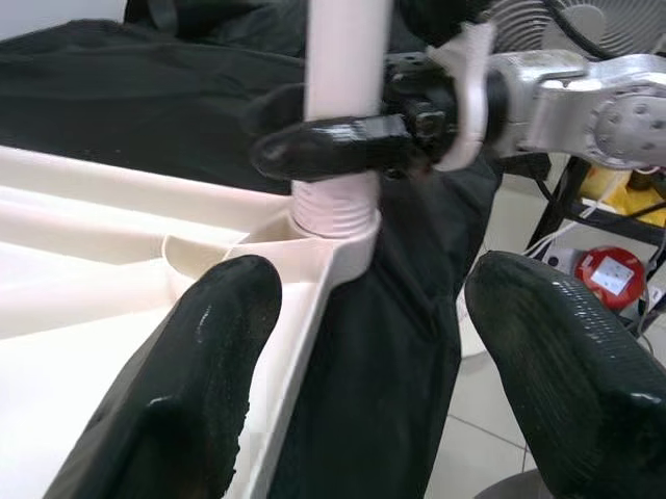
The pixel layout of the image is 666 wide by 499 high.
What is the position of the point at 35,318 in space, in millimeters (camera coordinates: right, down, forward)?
(-128, 30, 180)

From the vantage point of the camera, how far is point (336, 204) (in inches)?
8.89

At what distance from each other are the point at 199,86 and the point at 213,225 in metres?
0.243

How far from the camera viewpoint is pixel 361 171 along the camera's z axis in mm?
212

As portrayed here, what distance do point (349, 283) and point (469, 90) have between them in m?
0.122

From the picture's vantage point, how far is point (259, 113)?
24.7 centimetres

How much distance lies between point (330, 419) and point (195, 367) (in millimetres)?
140

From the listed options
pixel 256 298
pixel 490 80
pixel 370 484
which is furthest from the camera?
pixel 490 80

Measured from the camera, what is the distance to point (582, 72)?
243mm

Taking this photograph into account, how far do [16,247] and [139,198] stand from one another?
0.224ft

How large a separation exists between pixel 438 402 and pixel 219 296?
0.154 m

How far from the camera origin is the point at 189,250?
20.5cm

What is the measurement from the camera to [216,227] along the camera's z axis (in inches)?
9.40

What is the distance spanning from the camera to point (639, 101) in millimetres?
236

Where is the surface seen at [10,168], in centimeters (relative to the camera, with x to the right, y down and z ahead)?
(-20.7, -5.1, 26.8)

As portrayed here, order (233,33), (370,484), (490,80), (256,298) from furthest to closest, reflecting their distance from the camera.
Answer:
(233,33), (490,80), (370,484), (256,298)

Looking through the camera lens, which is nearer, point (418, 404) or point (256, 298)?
point (256, 298)

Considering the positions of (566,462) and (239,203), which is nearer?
(566,462)

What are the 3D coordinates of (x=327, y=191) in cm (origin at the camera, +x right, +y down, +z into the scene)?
(-0.5, -3.0, 22.2)

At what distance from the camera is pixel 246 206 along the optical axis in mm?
233

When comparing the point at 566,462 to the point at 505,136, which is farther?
the point at 505,136

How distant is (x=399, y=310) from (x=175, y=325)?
0.585 ft

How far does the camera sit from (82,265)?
0.218 meters
